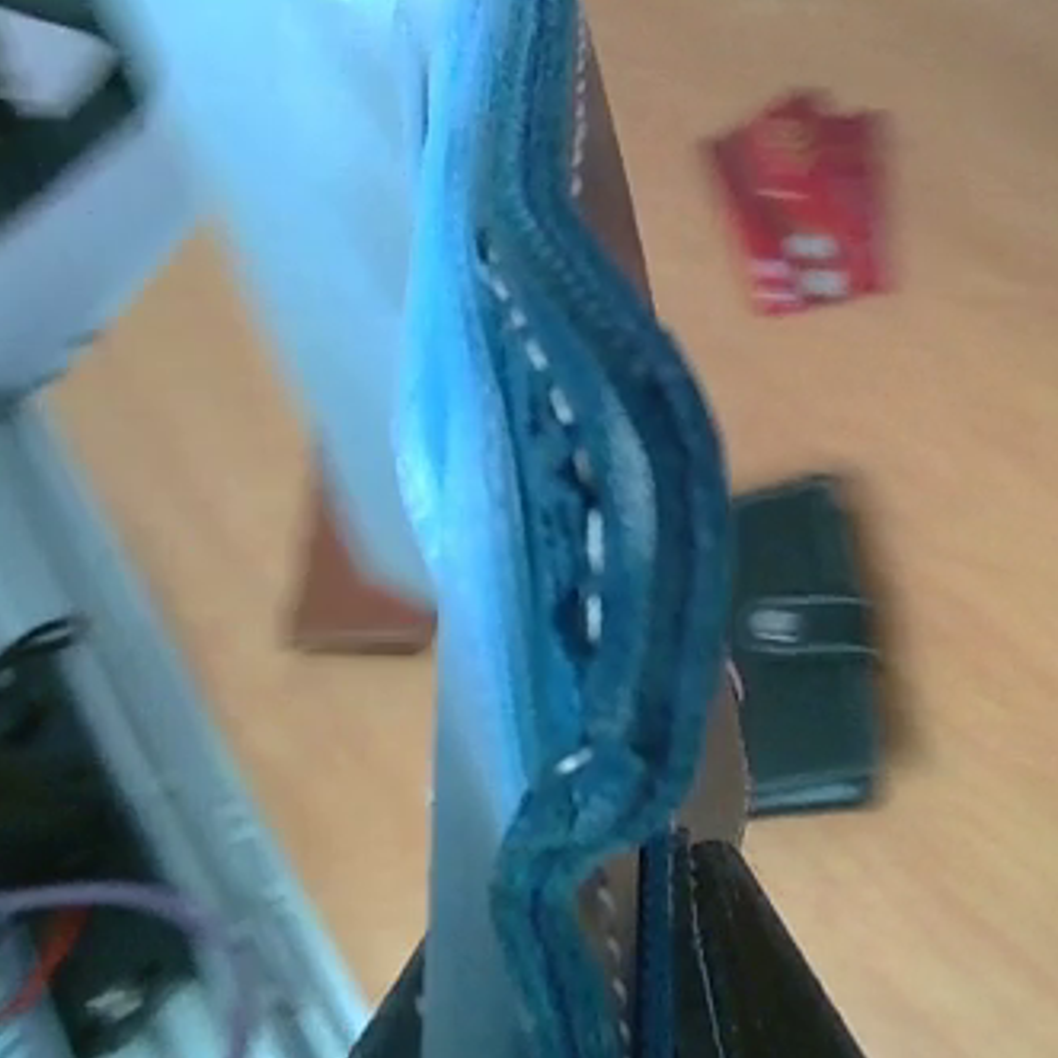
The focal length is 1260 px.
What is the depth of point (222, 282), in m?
0.655
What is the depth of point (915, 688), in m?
0.404
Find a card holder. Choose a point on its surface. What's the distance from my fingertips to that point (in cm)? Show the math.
Where the fingertips would meet: pixel (603, 906), depth: about 9.5 cm
Card holder: pixel (807, 653), depth: about 40.3 cm
Forward = object depth - fingertip depth = 40.3 - 9.5 = 30.8 cm
Right of the fingertips: about 6.7 cm
Down from the fingertips: about 2.8 cm
Distance = sqrt(forward^2 + right^2 + down^2) = sqrt(30.8^2 + 6.7^2 + 2.8^2) = 31.6 cm
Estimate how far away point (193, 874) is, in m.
0.516
